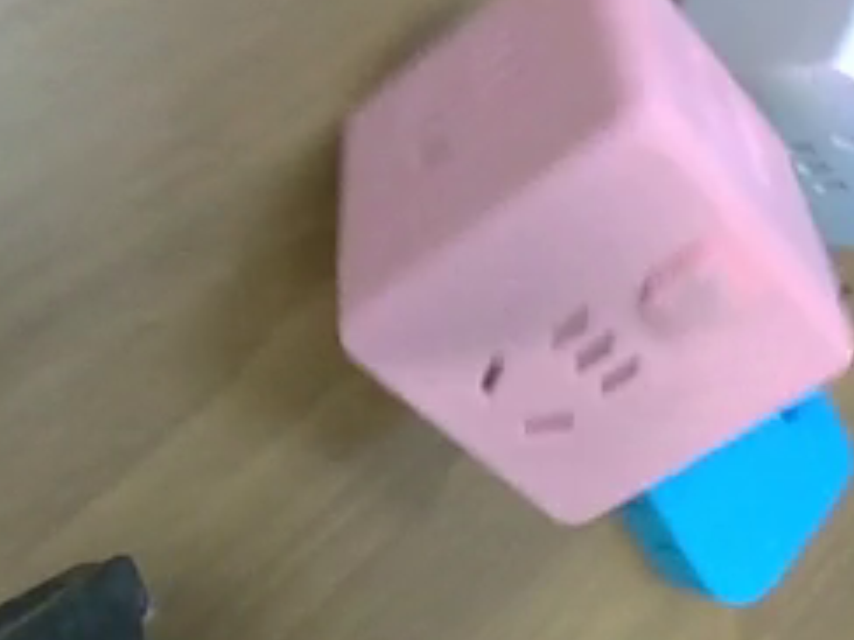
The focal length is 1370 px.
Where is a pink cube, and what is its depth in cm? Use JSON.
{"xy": [579, 264], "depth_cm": 18.7}
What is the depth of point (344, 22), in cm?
23.7
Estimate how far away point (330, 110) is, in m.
0.238
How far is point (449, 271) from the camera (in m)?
0.188
